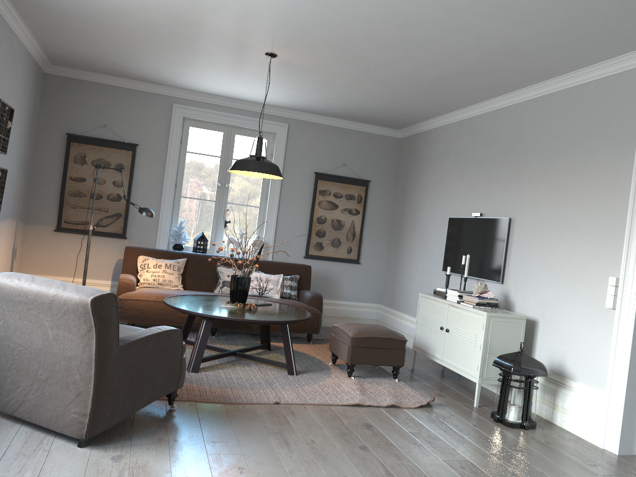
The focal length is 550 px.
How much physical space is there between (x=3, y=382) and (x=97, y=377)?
0.66m

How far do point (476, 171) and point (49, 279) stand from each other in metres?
4.21

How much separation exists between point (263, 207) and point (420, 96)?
8.21ft

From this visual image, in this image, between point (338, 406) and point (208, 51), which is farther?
point (208, 51)

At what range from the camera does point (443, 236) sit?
617cm

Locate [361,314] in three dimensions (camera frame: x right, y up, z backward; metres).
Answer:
(0.59, -1.08, -7.44)

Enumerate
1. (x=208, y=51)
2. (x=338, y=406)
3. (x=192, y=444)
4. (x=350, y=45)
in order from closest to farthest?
(x=192, y=444) < (x=338, y=406) < (x=350, y=45) < (x=208, y=51)

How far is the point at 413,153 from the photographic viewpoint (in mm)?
7117

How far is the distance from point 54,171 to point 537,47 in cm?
521

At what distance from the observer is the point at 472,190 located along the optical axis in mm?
5699

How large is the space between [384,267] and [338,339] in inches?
109

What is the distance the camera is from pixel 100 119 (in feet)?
21.1

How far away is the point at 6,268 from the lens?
5606 millimetres

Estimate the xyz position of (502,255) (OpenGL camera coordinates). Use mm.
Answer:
(1686, -189, -5042)

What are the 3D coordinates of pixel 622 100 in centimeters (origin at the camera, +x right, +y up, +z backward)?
(220, 97, -398)

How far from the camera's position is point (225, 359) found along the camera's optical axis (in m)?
4.87

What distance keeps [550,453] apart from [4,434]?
3.20 meters

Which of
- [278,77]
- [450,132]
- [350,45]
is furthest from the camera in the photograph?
[450,132]

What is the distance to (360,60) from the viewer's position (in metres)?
4.74

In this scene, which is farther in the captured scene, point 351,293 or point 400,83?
point 351,293

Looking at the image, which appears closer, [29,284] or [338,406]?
[29,284]

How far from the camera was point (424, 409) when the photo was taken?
414 cm

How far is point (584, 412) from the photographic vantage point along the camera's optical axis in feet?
12.9
